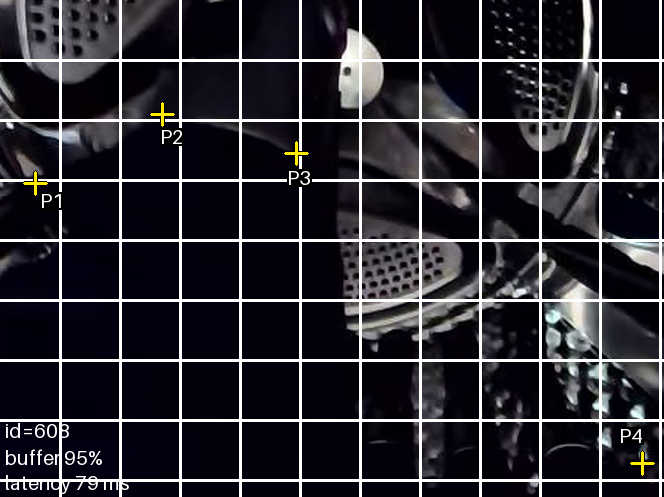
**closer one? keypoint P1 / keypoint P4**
keypoint P4

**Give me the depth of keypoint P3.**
158 mm

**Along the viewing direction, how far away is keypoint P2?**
154 mm

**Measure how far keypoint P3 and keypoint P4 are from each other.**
129 mm

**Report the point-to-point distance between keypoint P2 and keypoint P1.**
42 mm

